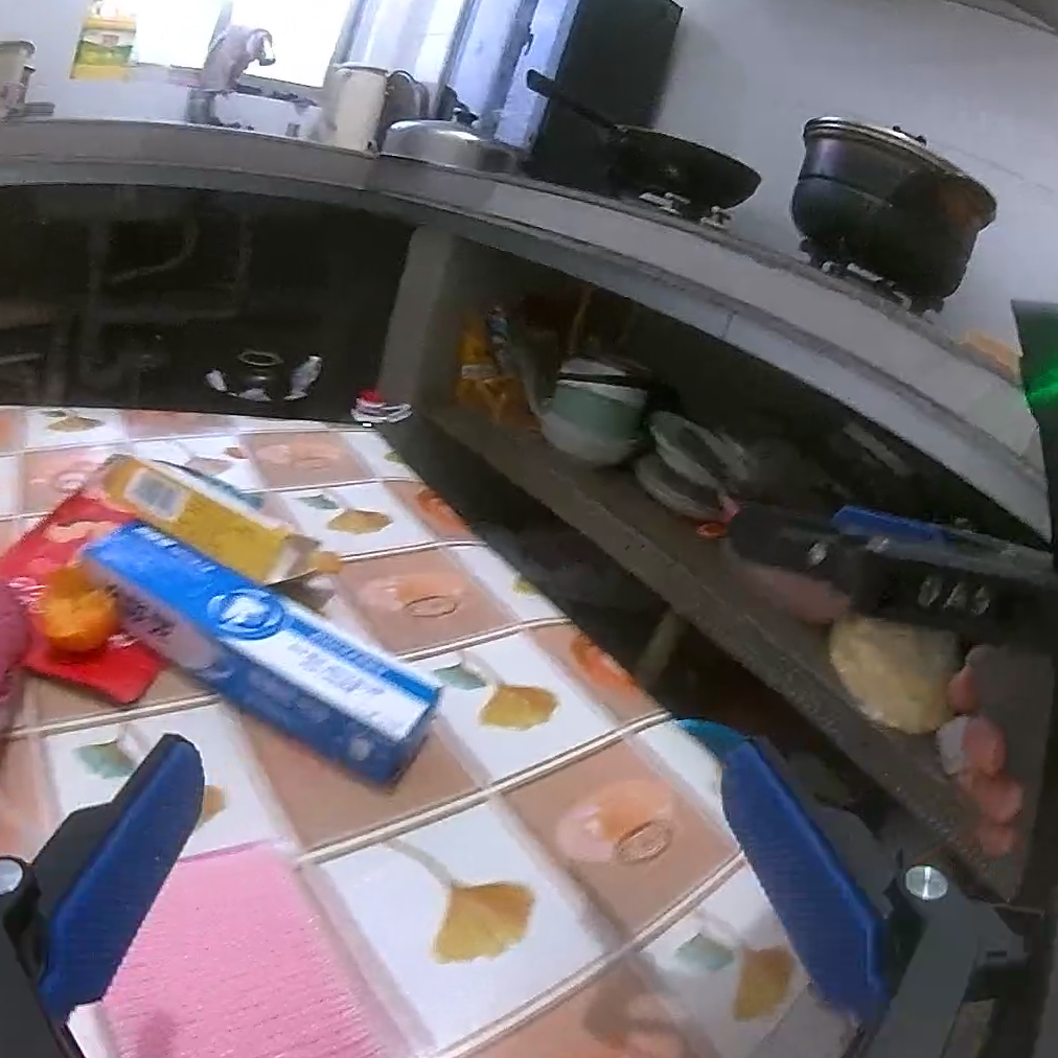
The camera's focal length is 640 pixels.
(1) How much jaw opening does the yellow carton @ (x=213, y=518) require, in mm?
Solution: 37
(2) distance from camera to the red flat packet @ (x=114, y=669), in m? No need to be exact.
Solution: 0.28
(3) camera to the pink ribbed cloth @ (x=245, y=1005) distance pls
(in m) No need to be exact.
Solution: 0.15
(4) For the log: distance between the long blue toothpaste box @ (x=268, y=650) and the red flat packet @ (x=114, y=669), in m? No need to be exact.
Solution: 0.08
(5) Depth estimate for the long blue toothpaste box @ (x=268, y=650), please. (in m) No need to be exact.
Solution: 0.28
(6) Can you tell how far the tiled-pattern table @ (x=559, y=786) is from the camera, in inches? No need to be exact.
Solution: 12
